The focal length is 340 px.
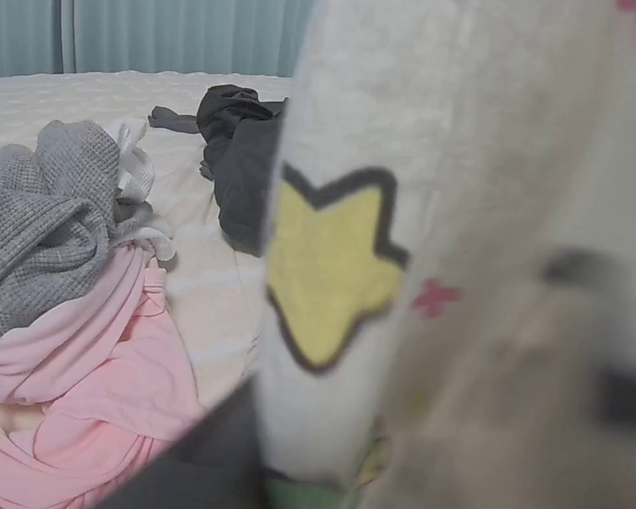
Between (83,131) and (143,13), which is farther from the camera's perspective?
(143,13)

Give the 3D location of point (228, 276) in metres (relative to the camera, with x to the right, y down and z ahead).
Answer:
(-0.083, 0.021, 0.320)

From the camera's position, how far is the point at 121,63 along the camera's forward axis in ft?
3.361

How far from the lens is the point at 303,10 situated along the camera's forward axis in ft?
3.807

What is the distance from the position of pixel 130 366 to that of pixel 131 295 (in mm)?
46

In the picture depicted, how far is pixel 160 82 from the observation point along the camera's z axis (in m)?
0.803

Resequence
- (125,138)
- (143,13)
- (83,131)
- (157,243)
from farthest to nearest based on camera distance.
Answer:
(143,13)
(157,243)
(125,138)
(83,131)

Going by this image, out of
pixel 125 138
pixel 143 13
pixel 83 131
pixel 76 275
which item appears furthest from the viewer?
pixel 143 13

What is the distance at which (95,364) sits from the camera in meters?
0.186

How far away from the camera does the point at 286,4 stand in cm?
111.0

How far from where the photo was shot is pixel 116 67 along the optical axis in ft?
3.374

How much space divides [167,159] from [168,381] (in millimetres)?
365

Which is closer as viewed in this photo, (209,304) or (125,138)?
(125,138)

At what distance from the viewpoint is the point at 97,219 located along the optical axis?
198mm

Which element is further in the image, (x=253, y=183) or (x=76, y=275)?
(x=253, y=183)

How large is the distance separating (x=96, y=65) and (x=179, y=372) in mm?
1265

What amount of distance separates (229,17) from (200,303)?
1217 mm

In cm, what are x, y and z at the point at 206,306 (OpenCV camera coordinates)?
(-9.4, 4.6, 29.0)

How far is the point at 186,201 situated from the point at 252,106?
16.4 centimetres

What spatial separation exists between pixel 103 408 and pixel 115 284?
7.3 cm

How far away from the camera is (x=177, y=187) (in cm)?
42.5

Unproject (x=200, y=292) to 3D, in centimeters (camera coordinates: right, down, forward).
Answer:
(-10.3, 3.5, 30.1)

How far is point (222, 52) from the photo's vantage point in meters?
1.146
